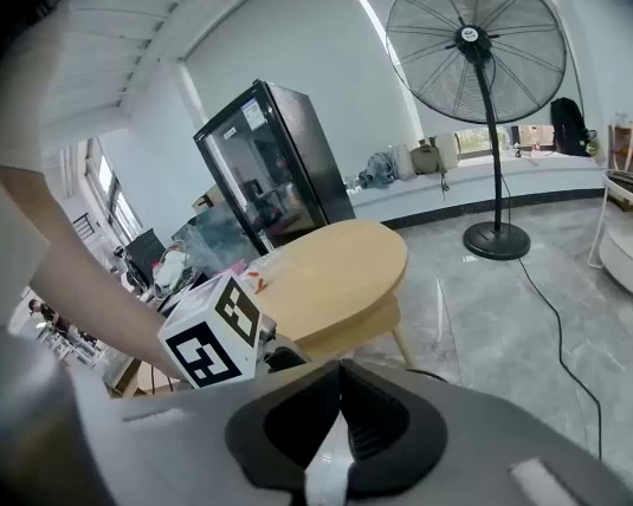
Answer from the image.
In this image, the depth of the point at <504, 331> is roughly 402 mm.
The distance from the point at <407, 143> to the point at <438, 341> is 1409 mm.
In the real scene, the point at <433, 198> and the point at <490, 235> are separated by 506 mm, point to point.
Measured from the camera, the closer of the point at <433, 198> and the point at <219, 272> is the point at <433, 198>.
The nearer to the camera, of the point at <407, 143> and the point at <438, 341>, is the point at <438, 341>.
